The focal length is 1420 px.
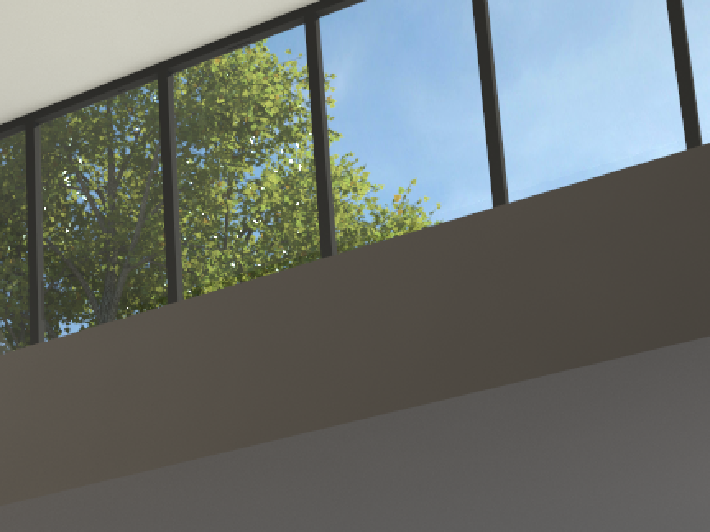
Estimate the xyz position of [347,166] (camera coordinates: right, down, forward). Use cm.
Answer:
(-4, -45, 711)

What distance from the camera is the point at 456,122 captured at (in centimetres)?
692

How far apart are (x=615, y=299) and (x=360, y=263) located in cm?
75

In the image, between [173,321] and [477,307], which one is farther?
[173,321]

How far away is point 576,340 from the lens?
145 inches

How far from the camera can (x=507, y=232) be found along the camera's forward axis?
388 cm

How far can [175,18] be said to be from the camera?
7.55 m

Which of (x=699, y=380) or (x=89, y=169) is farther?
(x=89, y=169)

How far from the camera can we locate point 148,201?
7590 mm

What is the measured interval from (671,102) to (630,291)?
298 cm

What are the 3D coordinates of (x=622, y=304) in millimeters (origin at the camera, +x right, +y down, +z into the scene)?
(669, 103, 3655)

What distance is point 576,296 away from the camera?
3.72 m

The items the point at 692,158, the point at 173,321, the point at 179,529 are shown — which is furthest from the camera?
the point at 179,529

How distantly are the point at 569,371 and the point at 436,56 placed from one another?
12.0 feet

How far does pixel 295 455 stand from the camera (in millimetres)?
4086

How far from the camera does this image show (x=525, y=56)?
6889 mm

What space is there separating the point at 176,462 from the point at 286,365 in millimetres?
431

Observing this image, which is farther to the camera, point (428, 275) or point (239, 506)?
point (239, 506)

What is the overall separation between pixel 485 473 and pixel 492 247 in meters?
0.83

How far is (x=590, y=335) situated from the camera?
3659mm

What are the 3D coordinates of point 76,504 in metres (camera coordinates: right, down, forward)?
(-0.87, 0.73, 4.35)

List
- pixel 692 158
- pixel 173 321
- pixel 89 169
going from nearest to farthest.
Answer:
pixel 692 158 < pixel 173 321 < pixel 89 169

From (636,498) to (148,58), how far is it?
411 cm
